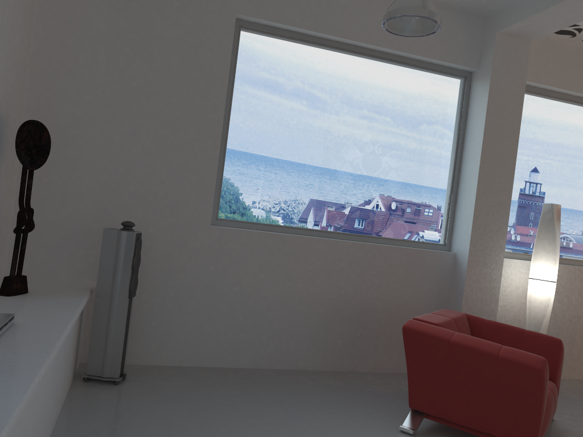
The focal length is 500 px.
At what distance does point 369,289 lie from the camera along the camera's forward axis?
15.4ft

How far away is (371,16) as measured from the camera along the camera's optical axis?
15.1 ft

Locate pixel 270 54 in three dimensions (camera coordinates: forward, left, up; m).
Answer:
(4.48, 0.18, 1.46)

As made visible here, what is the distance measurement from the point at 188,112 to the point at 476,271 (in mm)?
3002

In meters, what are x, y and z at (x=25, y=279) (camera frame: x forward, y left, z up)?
(3.31, 1.74, -0.40)

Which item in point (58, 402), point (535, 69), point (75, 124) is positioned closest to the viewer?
point (58, 402)

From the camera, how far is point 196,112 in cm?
419

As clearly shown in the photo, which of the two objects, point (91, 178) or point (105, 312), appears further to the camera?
point (91, 178)

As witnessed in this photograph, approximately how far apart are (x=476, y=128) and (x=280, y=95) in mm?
1913

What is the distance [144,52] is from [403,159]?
253cm

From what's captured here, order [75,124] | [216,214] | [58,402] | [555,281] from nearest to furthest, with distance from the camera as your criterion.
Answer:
[58,402] < [75,124] < [216,214] < [555,281]

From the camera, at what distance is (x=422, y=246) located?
4.94 metres

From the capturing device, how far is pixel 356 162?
187 inches

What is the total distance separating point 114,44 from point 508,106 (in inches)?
140

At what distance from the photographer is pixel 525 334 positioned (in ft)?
13.0

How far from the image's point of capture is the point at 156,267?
13.6 ft

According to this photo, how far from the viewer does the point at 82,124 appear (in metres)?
3.96

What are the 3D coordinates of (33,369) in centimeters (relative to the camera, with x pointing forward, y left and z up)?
(198, 101, -59)

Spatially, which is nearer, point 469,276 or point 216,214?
point 216,214

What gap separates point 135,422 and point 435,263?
305cm

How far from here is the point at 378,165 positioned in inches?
189

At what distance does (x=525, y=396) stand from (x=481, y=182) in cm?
221

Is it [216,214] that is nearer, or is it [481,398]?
[481,398]
